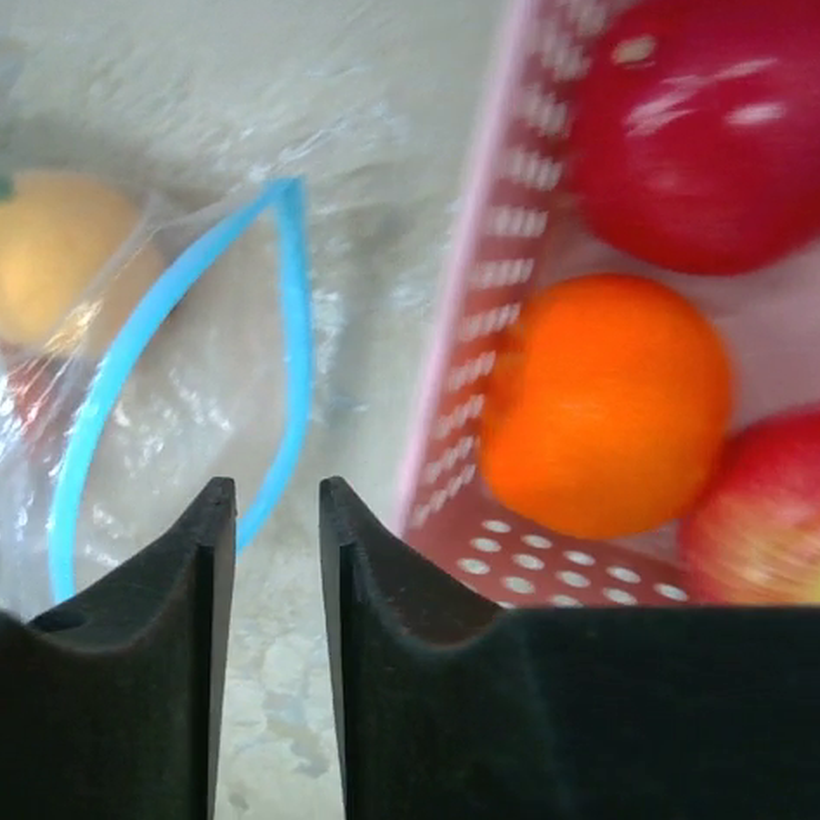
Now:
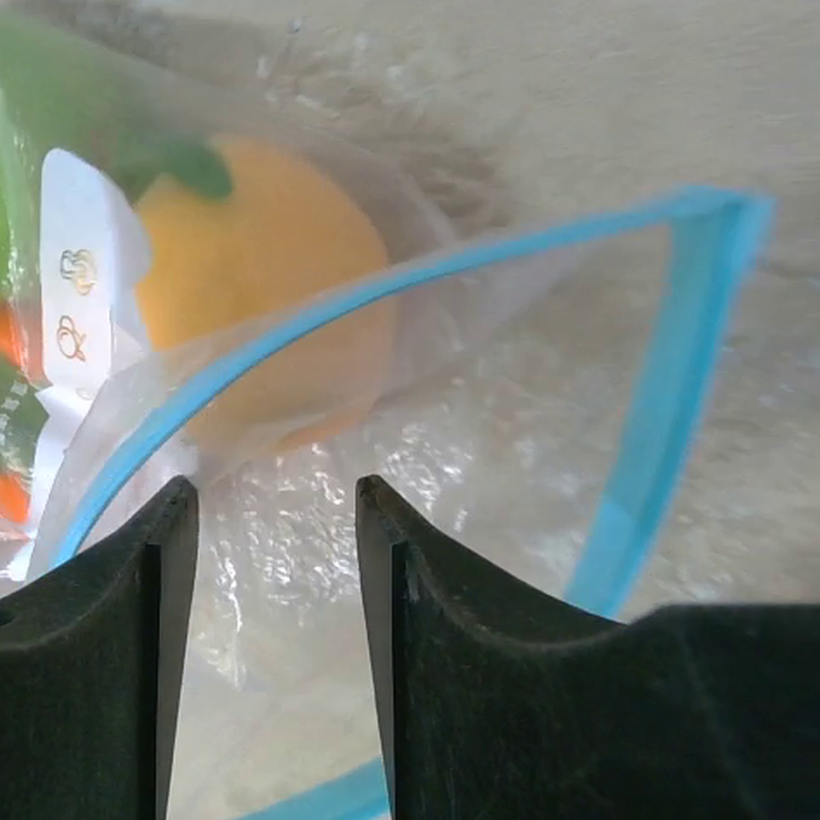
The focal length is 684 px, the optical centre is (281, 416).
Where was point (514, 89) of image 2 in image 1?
[183, 43]
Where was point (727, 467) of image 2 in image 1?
[371, 200]
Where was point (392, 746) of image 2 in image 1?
on the gripper
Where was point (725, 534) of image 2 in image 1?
[391, 245]
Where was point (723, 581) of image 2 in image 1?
[406, 278]
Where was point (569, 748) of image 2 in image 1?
on the gripper
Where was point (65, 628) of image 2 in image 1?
on the gripper
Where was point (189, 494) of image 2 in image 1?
on the gripper
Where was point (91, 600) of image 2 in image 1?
on the gripper
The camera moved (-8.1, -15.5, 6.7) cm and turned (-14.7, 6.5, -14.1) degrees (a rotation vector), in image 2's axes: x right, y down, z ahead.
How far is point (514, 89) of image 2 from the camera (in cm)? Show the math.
Match in image 1: (183, 43)
Lens distortion: small
With the camera's turn undone = (183, 43) rotated by (14.7, -6.5, 14.1) degrees = (215, -265)
Disparity in y = -265 - 89 = -354 px
Pixels from centre = -265 - 416 = -681 px
Depth = (focal length * move down - pixels from centre * move ahead) / disparity = (684 * (-15.5) - (-681) * 6.7) / (-354) = (-10602 - (-4562.7)) / (-354) = -6039.3 / (-354) = 17.1 cm
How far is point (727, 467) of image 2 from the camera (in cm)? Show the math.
Match in image 1: (371, 200)
Lens distortion: small
With the camera's turn undone = (371, 200) rotated by (14.7, -6.5, 14.1) degrees = (377, 15)
Disparity in y = 15 - 467 = -452 px
Pixels from centre = 15 - 416 = -401 px
Depth = (focal length * move down - pixels from centre * move ahead) / disparity = (684 * (-15.5) - (-401) * 6.7) / (-452) = (-10602 - (-2686.7)) / (-452) = -7915.3 / (-452) = 17.5 cm
